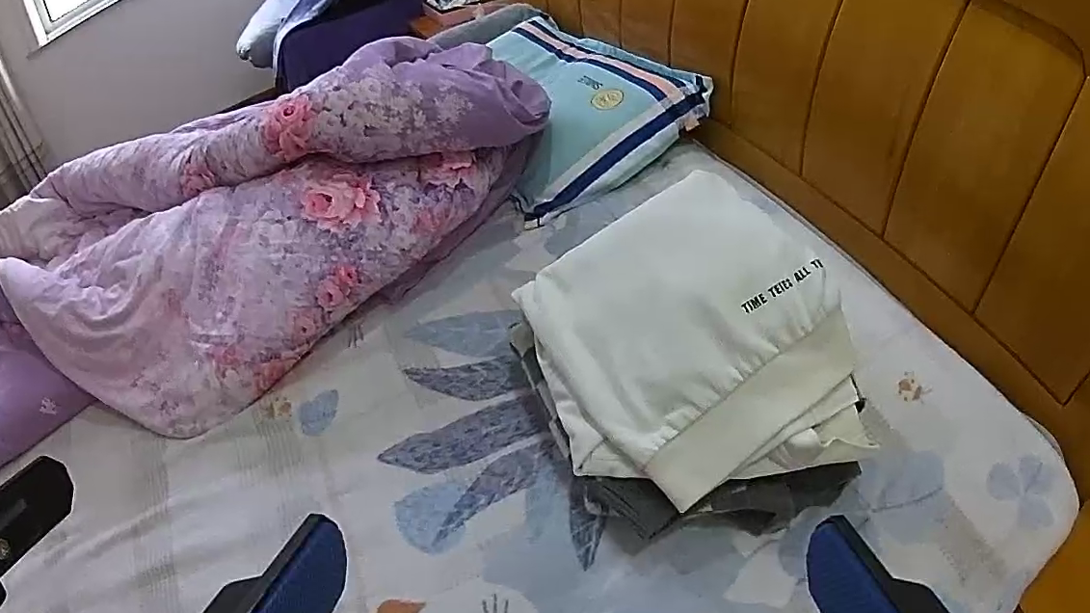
The real width of the folded cream garment is roughly 305 millimetres.
When the blue striped pillow and the crumpled purple floral quilt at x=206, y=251 are compared by camera distance, the farther is the blue striped pillow.
Of the leaf-print sheet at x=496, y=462 and the folded cream garment, the one in front from the camera's view is the folded cream garment.
The camera's distance to the wooden headboard comes out to 522 millimetres.
